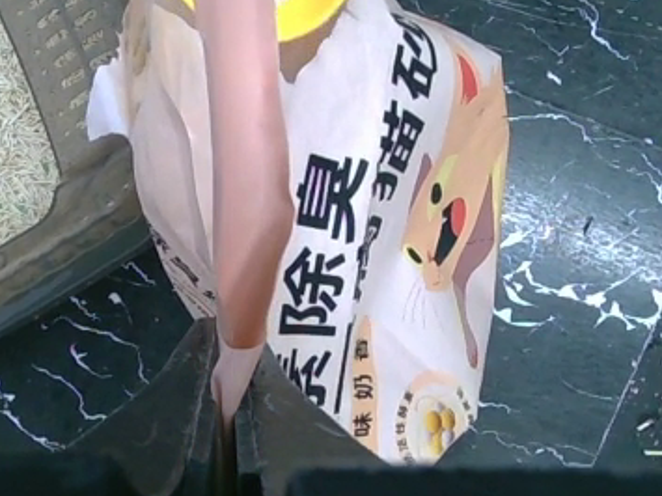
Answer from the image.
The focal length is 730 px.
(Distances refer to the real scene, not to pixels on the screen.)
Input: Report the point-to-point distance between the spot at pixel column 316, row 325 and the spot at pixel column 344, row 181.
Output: 38mm
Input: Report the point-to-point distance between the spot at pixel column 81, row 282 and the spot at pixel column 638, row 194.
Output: 273mm
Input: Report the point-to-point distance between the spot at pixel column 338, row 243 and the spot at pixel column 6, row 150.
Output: 254mm
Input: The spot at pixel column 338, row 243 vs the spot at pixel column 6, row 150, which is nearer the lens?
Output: the spot at pixel column 338, row 243
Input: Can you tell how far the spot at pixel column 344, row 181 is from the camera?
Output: 189mm
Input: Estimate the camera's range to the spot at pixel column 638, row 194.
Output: 379mm
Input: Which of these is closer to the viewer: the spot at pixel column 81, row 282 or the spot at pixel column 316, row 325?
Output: the spot at pixel column 316, row 325
